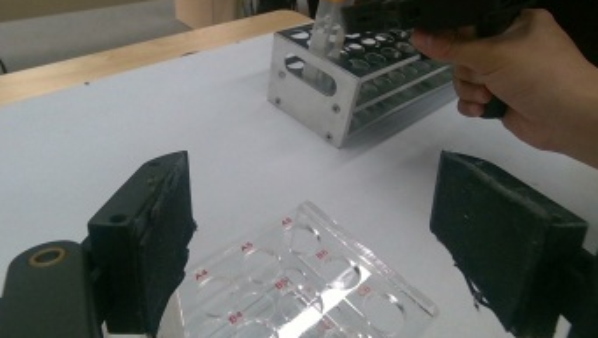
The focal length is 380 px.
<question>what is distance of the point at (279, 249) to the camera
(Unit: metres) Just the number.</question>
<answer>0.173</answer>
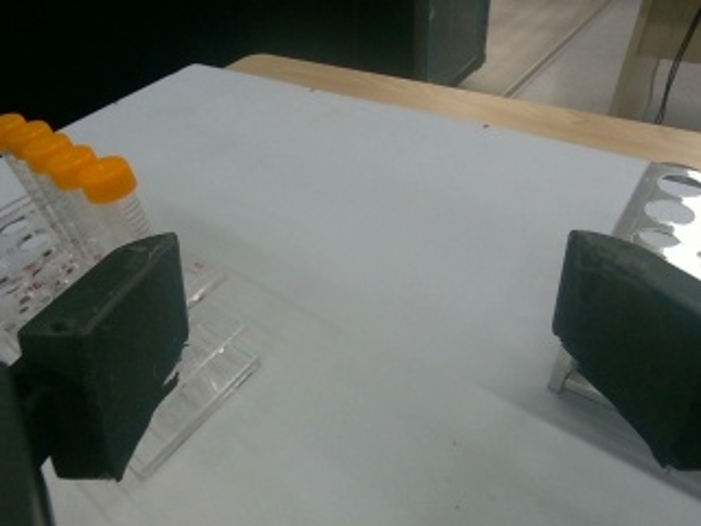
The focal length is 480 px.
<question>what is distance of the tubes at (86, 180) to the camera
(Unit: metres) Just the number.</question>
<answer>0.188</answer>
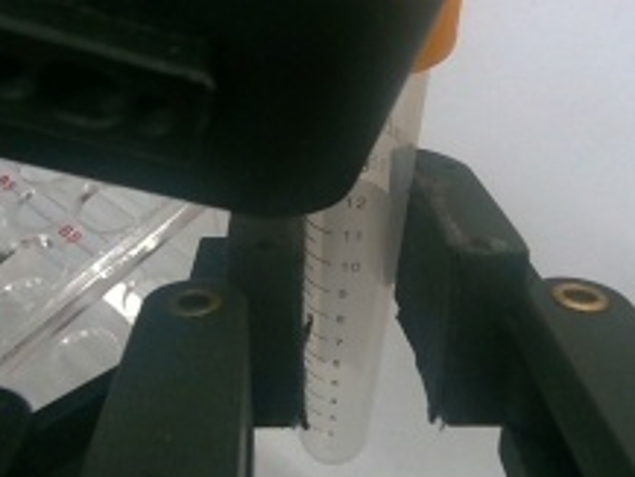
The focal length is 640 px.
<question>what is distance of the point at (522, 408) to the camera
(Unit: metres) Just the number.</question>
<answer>0.079</answer>
